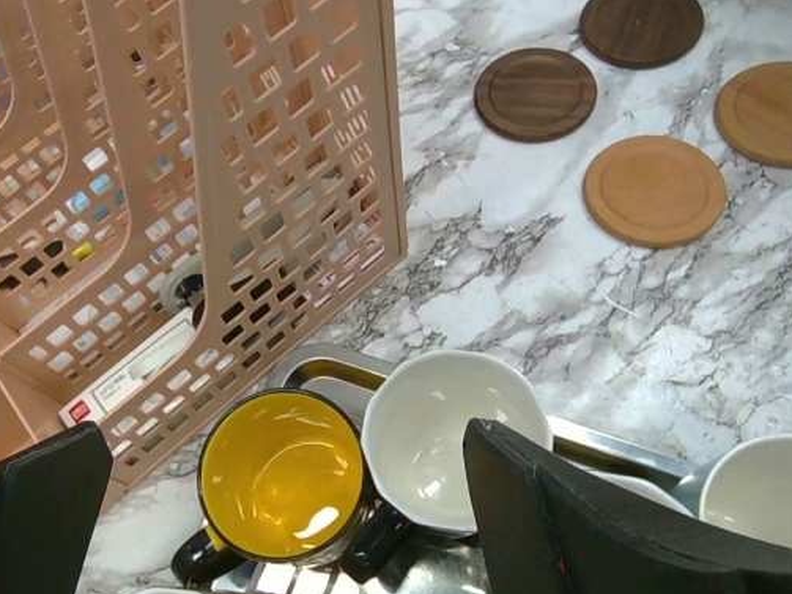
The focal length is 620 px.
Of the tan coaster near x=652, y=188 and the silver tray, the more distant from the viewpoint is the tan coaster.
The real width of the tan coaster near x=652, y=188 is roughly 9.0 cm.
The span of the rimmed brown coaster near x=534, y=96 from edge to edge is 8.9 cm.
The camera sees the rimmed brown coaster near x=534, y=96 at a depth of 46.8 cm.
